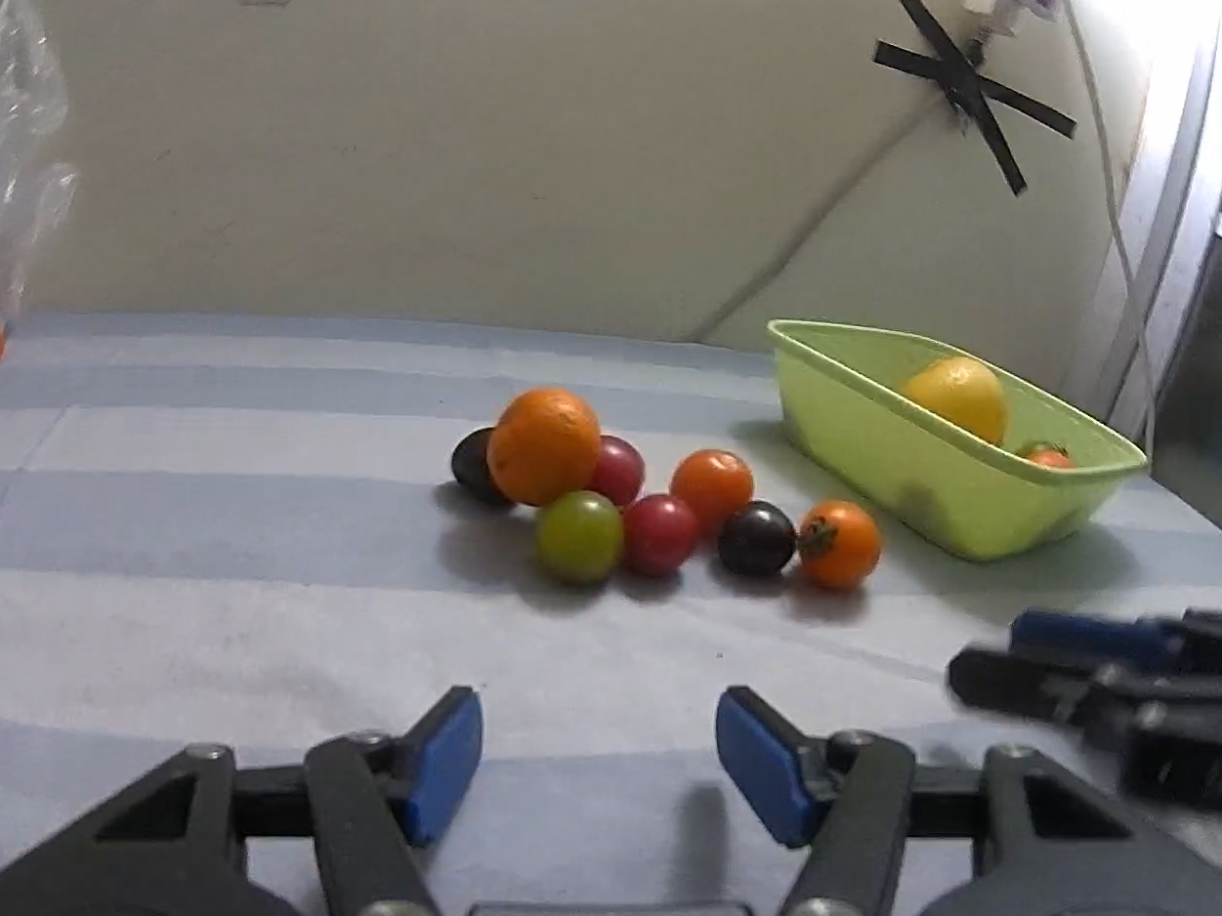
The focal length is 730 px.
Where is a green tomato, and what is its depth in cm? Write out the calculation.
Position in the image: (580, 536)
Edge pixels: (577, 587), (581, 491)
Size in the image = √((581 − 577)² + (587 − 491)²) = 96 px
Physical size ≈ 2.8 cm
Distance = focal length × physical size / size in the image = 730 × 2.8 / 96 = 21.3 cm
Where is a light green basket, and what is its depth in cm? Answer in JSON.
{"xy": [876, 440], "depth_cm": 29.0}
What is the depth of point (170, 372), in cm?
30.6
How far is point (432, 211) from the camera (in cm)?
41.8
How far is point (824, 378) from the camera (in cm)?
30.5
